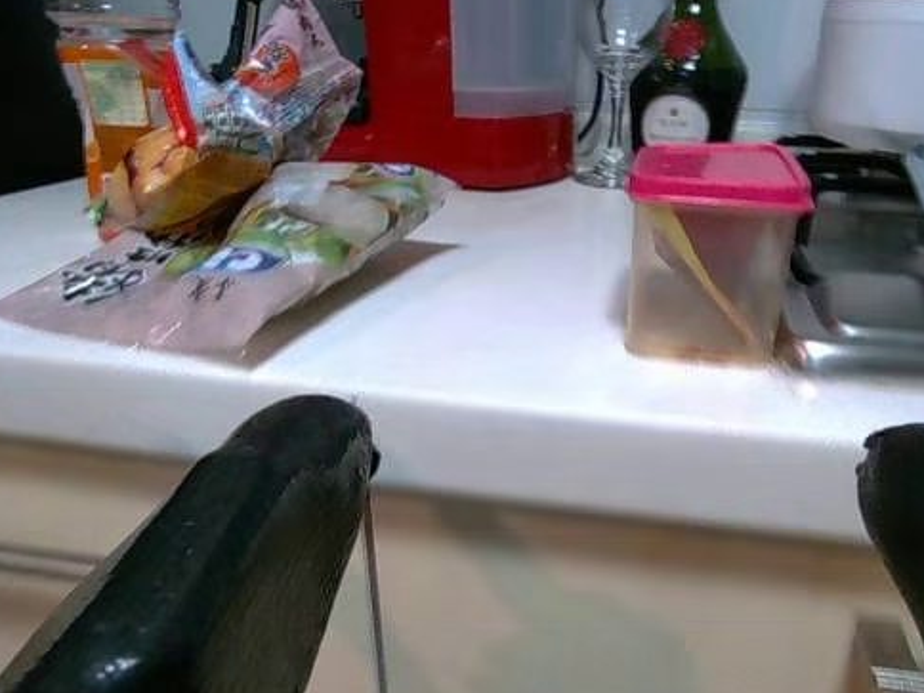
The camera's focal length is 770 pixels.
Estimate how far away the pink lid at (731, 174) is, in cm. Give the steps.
True span ~ 6.2 cm
Edges: (633, 167), (808, 180)
Apparent span = sqrt((808 - 633)**2 + (180 - 167)**2) = 175 px
Distance from the camera = focal length * true span / apparent span = 770 * 6.2 / 175 = 27.3 cm
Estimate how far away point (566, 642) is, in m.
0.301
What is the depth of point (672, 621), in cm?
28.8
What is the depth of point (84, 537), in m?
0.313
